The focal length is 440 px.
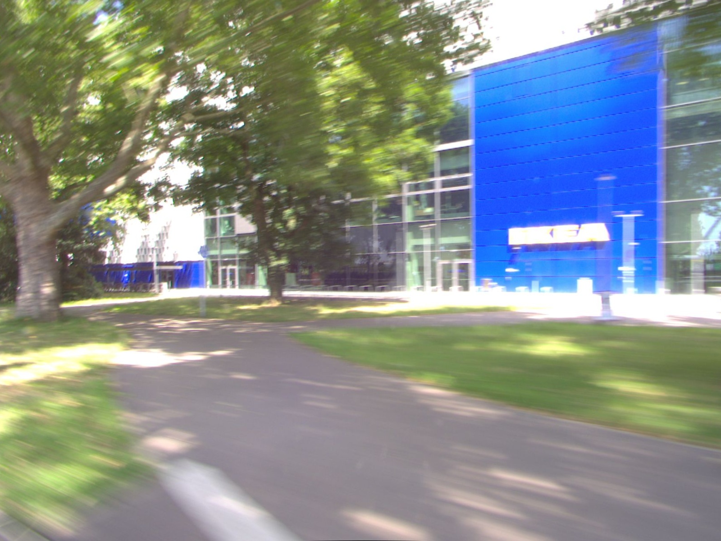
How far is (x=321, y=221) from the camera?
2472 centimetres

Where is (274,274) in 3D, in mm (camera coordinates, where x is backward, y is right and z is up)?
(-26767, -5176, -247)

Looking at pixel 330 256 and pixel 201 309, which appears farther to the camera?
pixel 330 256

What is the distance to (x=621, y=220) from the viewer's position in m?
26.2

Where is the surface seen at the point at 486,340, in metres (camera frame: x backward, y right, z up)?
(-9.86, 2.82, -1.51)

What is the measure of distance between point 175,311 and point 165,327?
29.6ft

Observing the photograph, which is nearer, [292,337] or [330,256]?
[292,337]

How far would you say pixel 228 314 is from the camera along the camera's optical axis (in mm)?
20154

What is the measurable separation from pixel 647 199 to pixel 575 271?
18.0 feet

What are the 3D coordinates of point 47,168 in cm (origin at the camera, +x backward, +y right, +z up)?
(-1364, -955, 299)

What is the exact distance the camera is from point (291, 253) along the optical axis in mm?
25195

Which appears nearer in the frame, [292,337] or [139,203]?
[292,337]

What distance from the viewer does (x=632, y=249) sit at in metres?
25.9

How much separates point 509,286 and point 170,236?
37.5 m

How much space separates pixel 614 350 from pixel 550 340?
1346mm

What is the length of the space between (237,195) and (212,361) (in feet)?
78.4

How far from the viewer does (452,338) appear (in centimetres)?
1049

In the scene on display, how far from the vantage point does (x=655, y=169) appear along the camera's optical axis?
25351 millimetres

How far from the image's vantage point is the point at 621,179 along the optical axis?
26234 millimetres

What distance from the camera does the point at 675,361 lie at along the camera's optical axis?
611 centimetres

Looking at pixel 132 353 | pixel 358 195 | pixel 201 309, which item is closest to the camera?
pixel 132 353

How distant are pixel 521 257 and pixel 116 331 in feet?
79.7

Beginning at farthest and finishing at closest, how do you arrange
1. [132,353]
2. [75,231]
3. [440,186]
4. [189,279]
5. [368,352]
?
[189,279] > [75,231] > [440,186] > [132,353] > [368,352]
